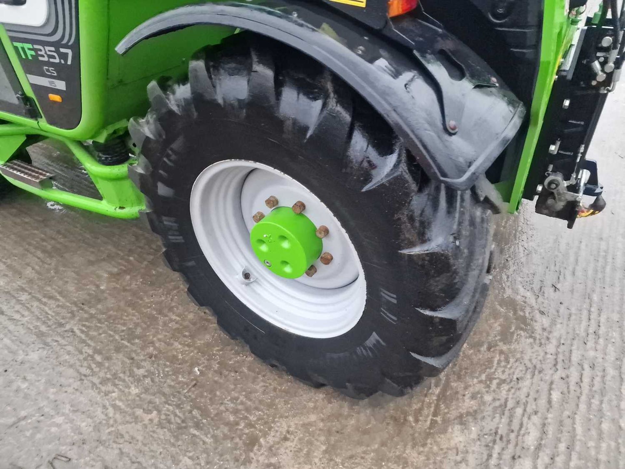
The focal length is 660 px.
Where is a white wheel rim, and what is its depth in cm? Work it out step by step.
Pixel: (250, 276)
Endpoints: (201, 173), (351, 328)
Span in pixels = sqrt((351 - 201)**2 + (328 - 173)**2) = 216 px
Actual span ~ 71.9 cm
Distance = focal length * actual span / span in pixels = 660 * 71.9 / 216 = 219.7 cm
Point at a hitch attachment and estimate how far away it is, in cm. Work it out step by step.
Pixel: (572, 131)
Endpoints: (555, 218), (593, 24)
Span in pixels = sqrt((593 - 555)**2 + (218 - 24)**2) = 198 px
Actual span ~ 60.4 cm
Distance = focal length * actual span / span in pixels = 660 * 60.4 / 198 = 201.3 cm
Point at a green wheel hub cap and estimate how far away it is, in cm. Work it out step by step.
Pixel: (285, 242)
Endpoints: (260, 220), (311, 265)
Span in pixels = sqrt((311 - 260)**2 + (265 - 220)**2) = 68 px
Actual span ~ 21.1 cm
Distance = focal length * actual span / span in pixels = 660 * 21.1 / 68 = 204.8 cm
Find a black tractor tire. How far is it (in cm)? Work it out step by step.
Pixel: (350, 182)
Endpoints: (185, 79), (460, 347)
Span in pixels = sqrt((460 - 185)**2 + (347 - 79)**2) = 384 px
Actual span ~ 104.9 cm
Distance = focal length * actual span / span in pixels = 660 * 104.9 / 384 = 180.3 cm
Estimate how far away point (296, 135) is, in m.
1.725
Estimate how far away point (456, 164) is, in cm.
155.8
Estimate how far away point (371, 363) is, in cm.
199.4
